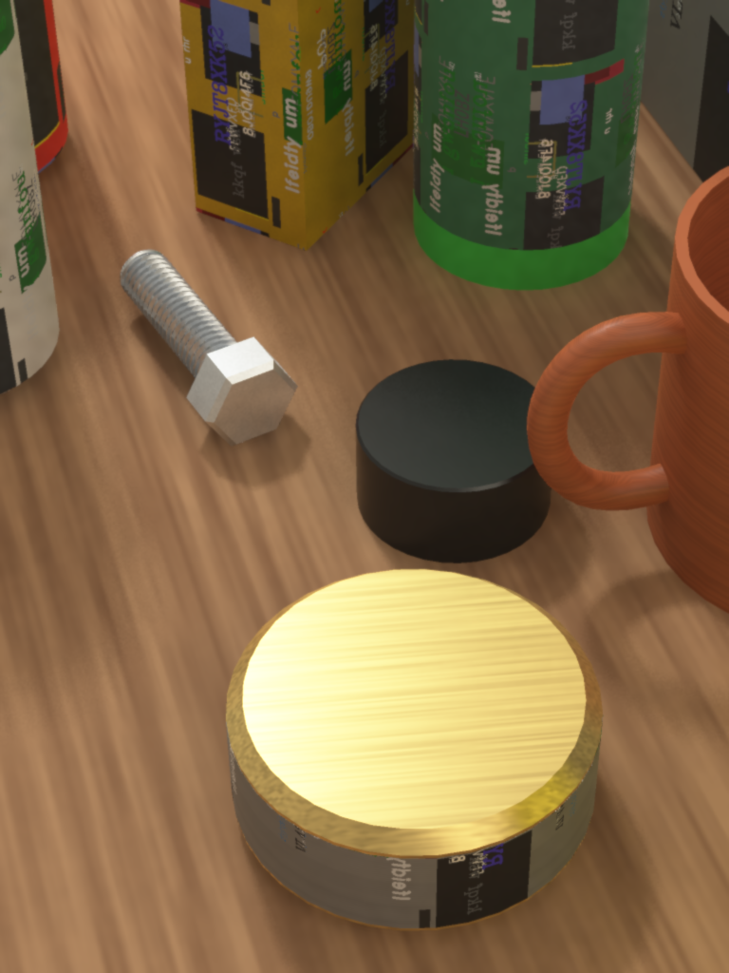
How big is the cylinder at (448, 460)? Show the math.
True size ≈ 4.6 cm
Edge pixels: (356, 465), (531, 457)
Size in pixels = √((531 − 356)² + (465 − 457)²) = 175 px
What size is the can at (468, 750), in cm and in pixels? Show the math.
True size ≈ 8.2 cm
Edge pixels: (228, 750), (599, 750)
Size in pixels = 599 − 228 = 371 px
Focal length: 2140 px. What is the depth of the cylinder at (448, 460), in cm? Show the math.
Distance = focal length × true size / size in pixels = 2140 × 4.6 / 175 = 56.3 cm
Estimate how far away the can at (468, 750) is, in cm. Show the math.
Distance = focal length × true size / size in pixels = 2140 × 8.2 / 371 = 47.3 cm
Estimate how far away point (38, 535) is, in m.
0.567
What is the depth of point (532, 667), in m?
0.484
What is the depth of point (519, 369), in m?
0.615
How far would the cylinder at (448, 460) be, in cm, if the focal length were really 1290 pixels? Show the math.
Distance = focal length × true size / size in pixels = 1290 × 4.6 / 175 = 33.9 cm
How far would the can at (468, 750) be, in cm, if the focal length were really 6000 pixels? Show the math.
Distance = focal length × true size / size in pixels = 6000 × 8.2 / 371 = 132.6 cm
